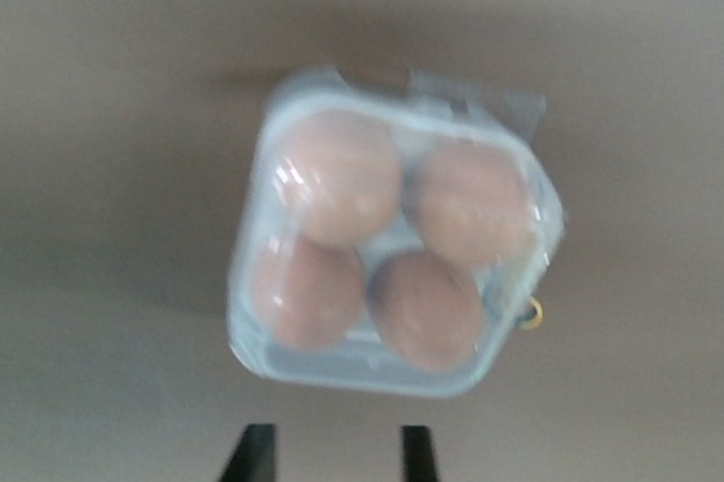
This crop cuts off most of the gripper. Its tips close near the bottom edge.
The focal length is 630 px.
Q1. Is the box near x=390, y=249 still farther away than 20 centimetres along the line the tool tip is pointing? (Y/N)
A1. N

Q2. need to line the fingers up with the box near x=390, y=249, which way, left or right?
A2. right

